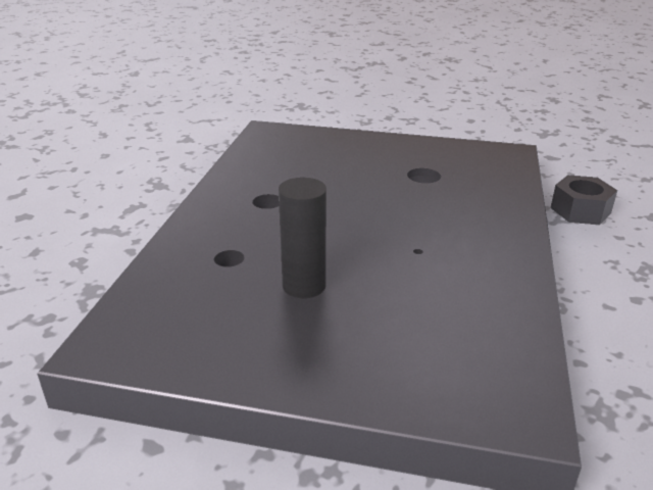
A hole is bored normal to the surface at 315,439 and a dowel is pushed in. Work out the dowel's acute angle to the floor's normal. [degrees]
90

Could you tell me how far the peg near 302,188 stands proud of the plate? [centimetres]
4.1

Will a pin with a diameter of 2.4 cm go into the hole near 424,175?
no

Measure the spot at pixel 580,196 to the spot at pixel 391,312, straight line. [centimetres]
13.6

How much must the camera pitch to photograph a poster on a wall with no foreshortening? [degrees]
33

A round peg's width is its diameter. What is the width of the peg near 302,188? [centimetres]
1.7

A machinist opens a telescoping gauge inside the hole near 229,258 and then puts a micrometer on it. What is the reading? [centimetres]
1.2

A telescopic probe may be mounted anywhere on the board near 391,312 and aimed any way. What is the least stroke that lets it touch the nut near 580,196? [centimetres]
0.7

